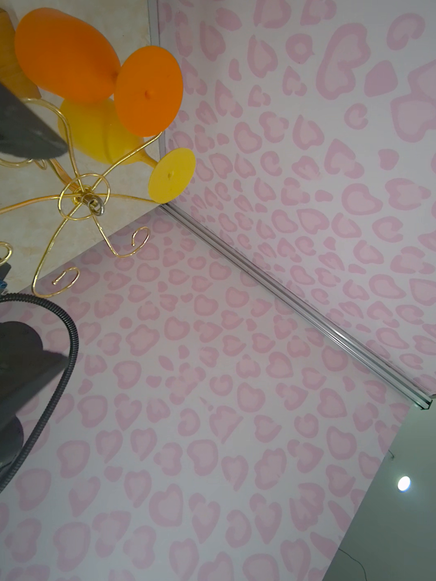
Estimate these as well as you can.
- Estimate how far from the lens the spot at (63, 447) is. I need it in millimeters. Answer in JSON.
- {"estimate_mm": 701}
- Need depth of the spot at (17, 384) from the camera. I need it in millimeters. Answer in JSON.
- {"estimate_mm": 73}
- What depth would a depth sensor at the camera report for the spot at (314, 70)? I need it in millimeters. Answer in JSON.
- {"estimate_mm": 412}
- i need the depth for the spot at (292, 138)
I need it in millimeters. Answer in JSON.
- {"estimate_mm": 521}
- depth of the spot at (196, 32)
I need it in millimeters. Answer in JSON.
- {"estimate_mm": 476}
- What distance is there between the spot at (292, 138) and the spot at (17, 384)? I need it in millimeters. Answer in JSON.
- {"estimate_mm": 587}
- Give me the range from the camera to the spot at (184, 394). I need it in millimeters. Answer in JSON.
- {"estimate_mm": 775}
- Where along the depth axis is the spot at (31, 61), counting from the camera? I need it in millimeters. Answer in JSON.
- {"estimate_mm": 253}
